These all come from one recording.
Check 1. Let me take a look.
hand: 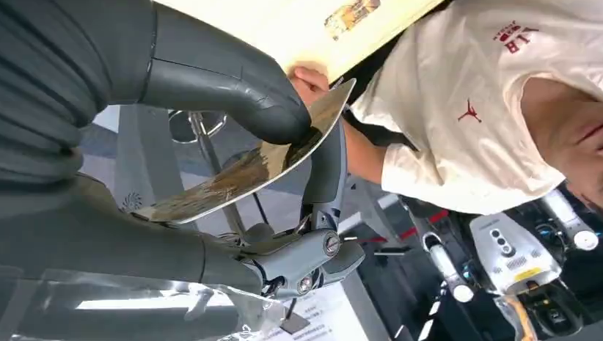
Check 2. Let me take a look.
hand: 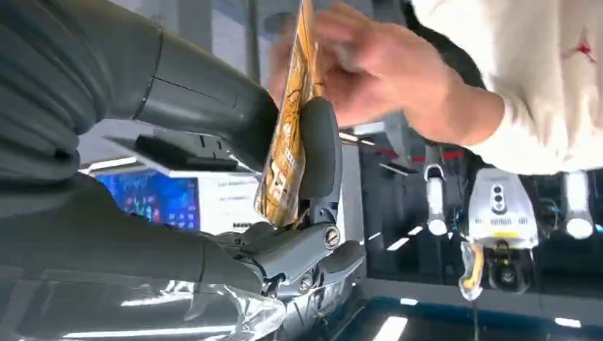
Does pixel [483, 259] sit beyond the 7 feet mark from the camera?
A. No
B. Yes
A.

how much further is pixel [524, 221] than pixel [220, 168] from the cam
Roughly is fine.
1 foot

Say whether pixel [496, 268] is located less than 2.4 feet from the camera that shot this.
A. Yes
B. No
B.

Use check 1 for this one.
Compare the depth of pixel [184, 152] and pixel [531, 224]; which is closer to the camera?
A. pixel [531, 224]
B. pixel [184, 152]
A.

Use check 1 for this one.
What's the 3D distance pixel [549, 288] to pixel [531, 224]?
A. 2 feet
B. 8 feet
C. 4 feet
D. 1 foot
D.

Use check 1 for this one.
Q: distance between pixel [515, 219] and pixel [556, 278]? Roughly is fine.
1 foot

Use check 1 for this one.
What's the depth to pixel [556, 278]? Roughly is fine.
5 feet

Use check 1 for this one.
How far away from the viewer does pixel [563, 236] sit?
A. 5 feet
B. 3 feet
A.

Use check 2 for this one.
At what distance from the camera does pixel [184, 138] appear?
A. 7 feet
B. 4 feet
B.

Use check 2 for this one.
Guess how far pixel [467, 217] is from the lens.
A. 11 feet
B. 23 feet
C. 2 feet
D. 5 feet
D.

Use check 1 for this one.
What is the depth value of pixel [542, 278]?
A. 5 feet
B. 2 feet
A.

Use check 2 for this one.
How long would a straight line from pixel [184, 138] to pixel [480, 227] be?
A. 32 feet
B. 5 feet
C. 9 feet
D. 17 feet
B.

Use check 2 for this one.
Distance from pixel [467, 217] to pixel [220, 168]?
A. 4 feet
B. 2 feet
A.

